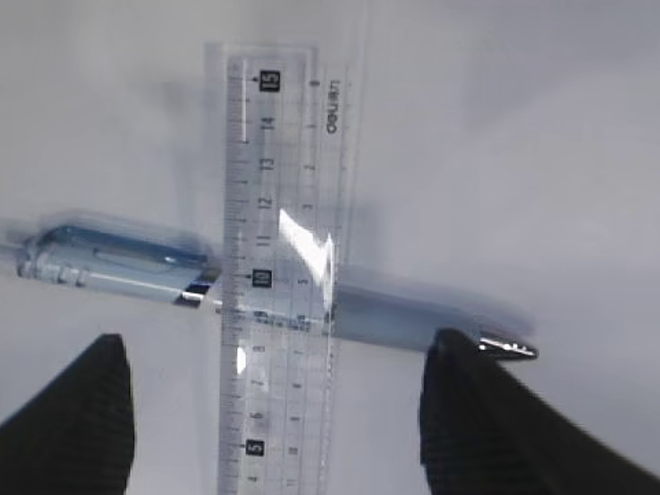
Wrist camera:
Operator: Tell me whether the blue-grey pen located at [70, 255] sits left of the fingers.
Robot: yes
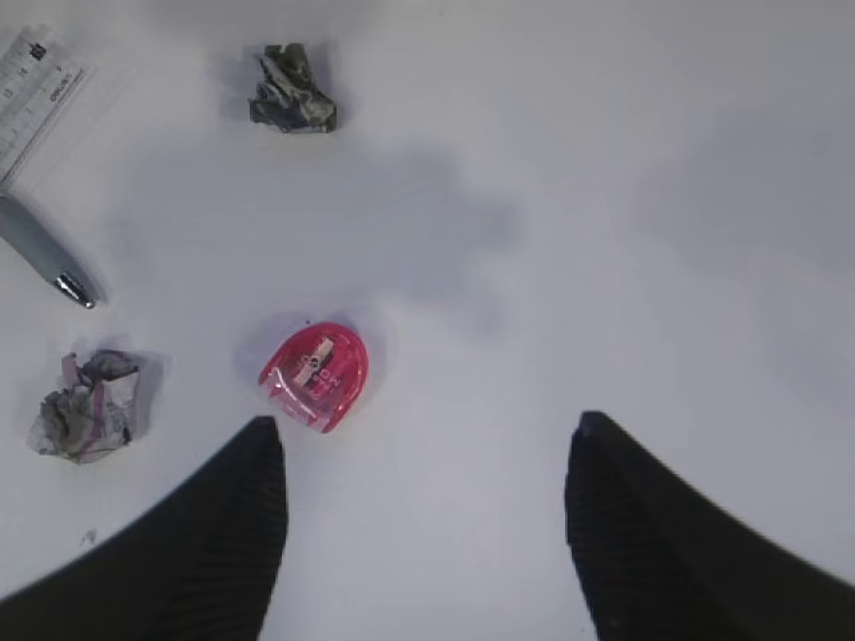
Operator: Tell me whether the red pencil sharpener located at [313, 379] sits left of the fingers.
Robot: yes
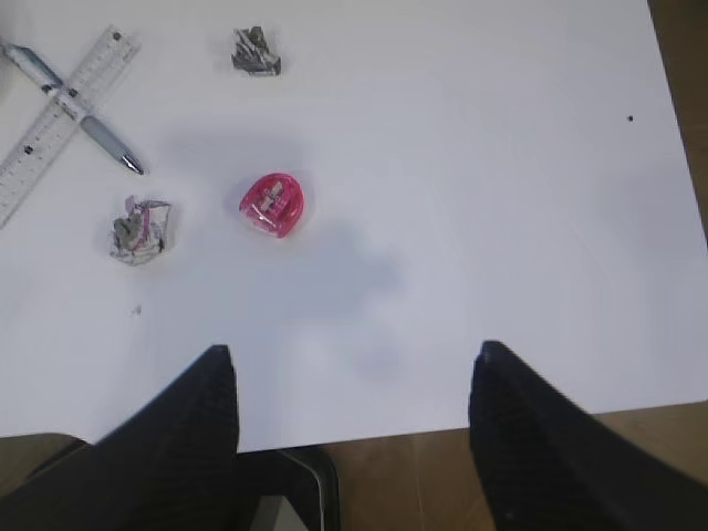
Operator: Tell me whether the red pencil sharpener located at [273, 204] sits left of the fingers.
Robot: yes
